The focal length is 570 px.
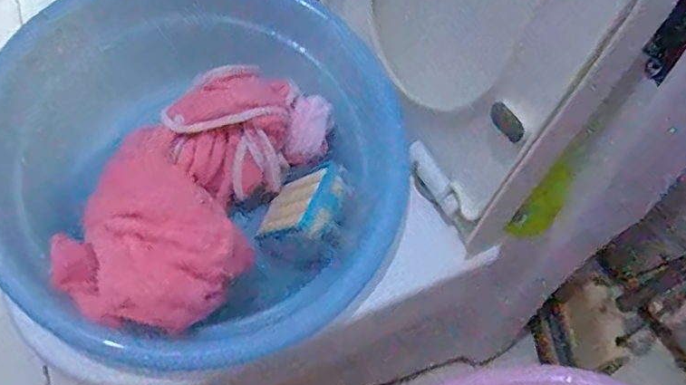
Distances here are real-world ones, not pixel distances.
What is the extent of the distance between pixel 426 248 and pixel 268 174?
0.17m

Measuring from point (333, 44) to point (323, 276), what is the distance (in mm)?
248

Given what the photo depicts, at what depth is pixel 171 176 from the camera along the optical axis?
0.51 metres

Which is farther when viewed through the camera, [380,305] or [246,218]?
[246,218]

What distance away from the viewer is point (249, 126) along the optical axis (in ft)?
1.76

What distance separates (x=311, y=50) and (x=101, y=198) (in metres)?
0.26

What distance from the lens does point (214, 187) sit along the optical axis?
55.6cm

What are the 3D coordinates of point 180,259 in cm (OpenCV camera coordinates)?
(-13.0, 5.4, 45.6)

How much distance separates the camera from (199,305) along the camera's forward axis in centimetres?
47.5

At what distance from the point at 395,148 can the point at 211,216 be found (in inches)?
7.62

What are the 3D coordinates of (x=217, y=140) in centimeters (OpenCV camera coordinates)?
(-11.8, -4.9, 53.8)

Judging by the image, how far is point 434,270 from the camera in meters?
0.54

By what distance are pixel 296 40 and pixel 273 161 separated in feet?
0.45

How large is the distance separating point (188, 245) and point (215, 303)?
0.06 metres

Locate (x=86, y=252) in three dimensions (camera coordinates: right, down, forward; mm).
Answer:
(-204, 47, 453)

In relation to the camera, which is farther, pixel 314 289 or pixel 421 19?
pixel 421 19

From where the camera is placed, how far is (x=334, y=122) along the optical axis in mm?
586

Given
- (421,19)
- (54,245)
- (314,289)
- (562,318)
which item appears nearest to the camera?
(54,245)

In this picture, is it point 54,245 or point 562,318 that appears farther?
point 562,318

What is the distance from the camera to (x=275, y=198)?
58.9 centimetres

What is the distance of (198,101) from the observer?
534 millimetres

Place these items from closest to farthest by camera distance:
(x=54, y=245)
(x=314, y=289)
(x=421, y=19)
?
(x=54, y=245), (x=314, y=289), (x=421, y=19)

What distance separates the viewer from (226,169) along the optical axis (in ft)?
1.81
